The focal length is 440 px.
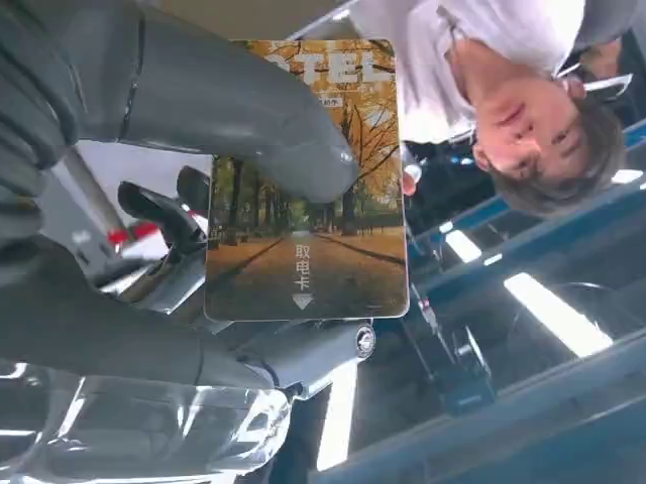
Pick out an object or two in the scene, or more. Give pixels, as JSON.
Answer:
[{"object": "card", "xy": [305, 240]}]

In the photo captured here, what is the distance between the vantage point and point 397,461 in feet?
8.156

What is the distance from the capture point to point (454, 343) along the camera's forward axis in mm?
2196

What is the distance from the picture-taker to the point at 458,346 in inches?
85.49

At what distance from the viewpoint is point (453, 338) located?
2.221m

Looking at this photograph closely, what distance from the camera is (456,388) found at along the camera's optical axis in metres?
2.141

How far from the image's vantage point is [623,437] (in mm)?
1929

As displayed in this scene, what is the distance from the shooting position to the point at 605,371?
2186mm

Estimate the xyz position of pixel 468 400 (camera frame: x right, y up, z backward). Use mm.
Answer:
(724, -789, -2120)

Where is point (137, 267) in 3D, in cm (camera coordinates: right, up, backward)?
(-58.7, -8.2, -140.9)

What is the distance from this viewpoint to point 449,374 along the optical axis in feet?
7.106
